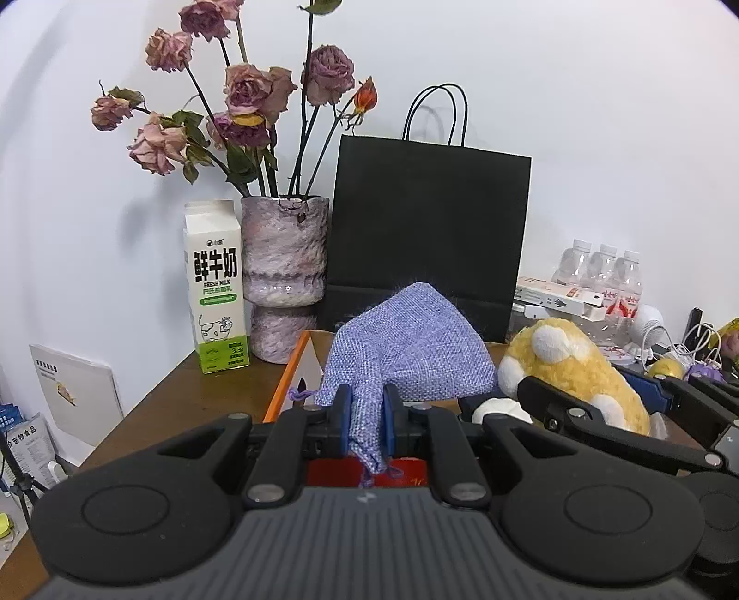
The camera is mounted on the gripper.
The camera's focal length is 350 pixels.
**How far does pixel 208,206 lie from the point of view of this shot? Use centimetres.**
approximately 41.4 centimetres

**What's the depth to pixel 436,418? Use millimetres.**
approximately 97 millimetres

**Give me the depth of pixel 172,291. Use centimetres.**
approximately 59.9 centimetres

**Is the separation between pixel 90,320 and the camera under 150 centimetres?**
yes

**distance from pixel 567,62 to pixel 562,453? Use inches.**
approximately 26.0 inches

